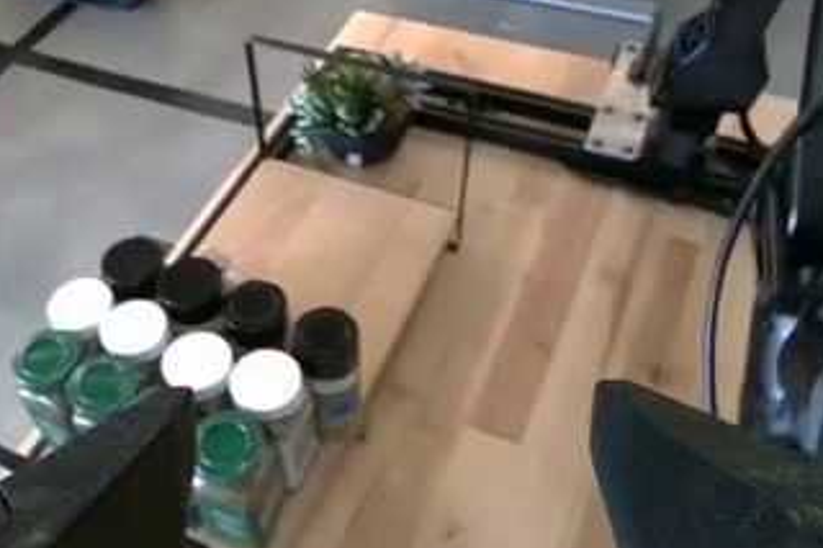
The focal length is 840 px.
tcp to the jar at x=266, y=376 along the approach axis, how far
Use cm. 36.5
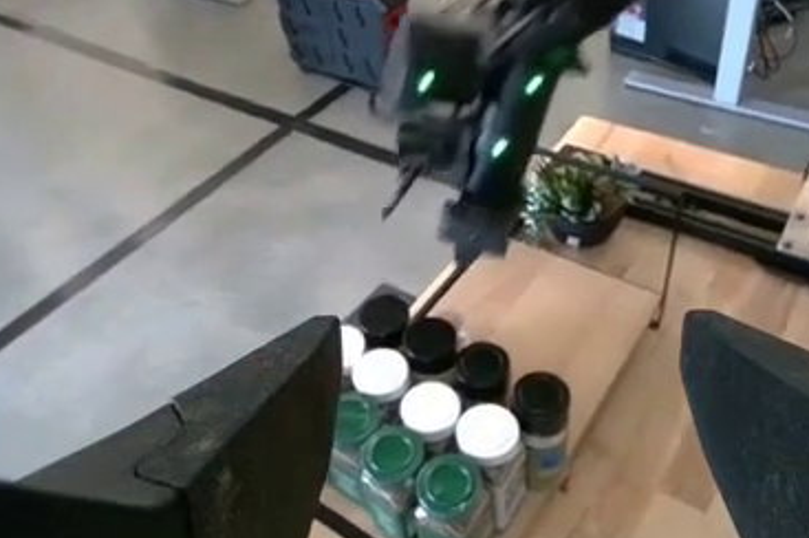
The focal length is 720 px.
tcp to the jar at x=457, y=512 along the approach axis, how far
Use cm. 28.3
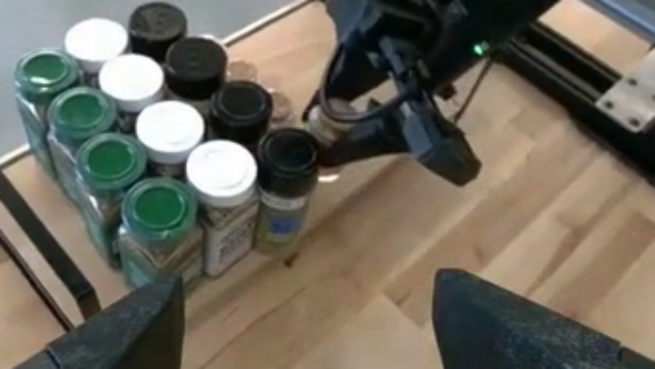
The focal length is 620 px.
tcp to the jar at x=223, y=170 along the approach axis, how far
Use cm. 27.5
